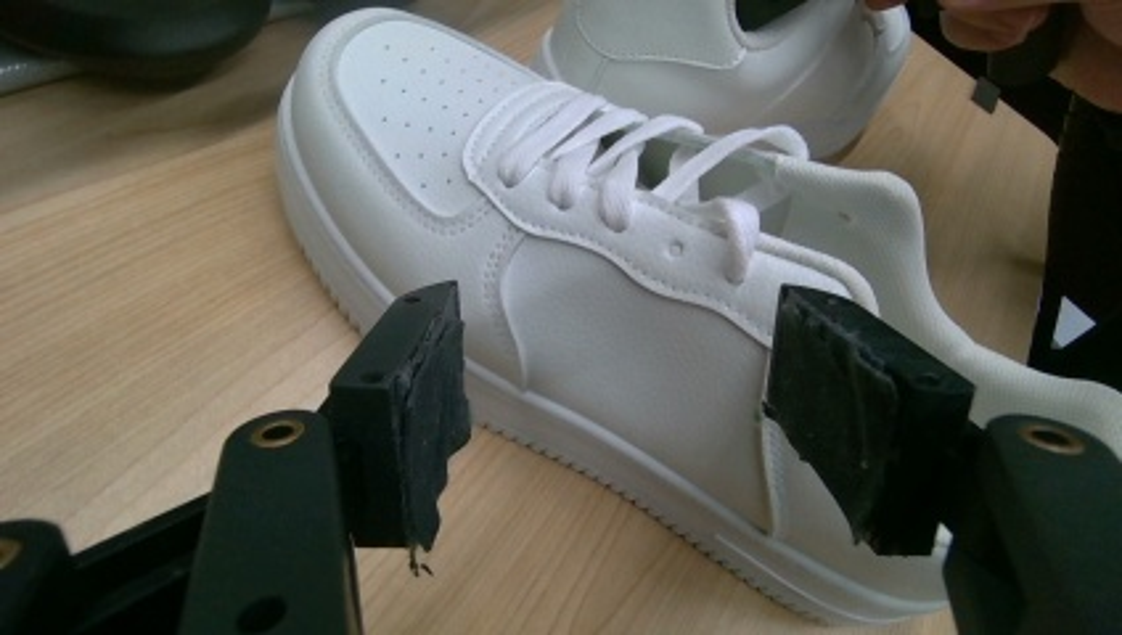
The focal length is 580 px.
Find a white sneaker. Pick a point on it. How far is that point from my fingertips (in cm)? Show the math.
Where the fingertips would meet: pixel (612, 327), depth ≈ 11.2 cm
White sneaker: pixel (464, 173), depth ≈ 16.0 cm
Ahead = object depth - fingertip depth = 16.0 - 11.2 = 4.8 cm
Right of the fingertips ≈ -3.7 cm
Down from the fingertips ≈ -4.2 cm
Straight-line distance = √(ahead² + right² + down²) = √(4.8² + (-3.7)² + (-4.2)²) = 7.4 cm
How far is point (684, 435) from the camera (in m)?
0.156
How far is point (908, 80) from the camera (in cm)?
42.7
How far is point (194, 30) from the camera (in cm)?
18.7
